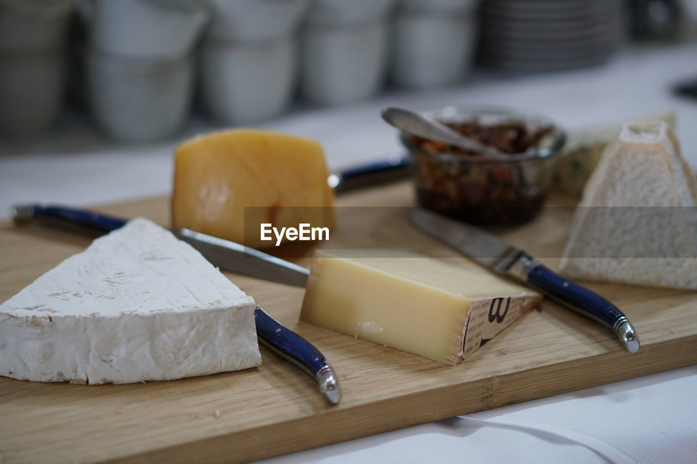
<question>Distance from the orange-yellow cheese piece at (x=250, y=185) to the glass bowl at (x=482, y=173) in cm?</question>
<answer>15.6</answer>
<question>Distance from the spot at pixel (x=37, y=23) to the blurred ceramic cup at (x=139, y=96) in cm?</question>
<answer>10.0</answer>
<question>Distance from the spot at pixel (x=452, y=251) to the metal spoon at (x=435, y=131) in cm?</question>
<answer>8.1</answer>
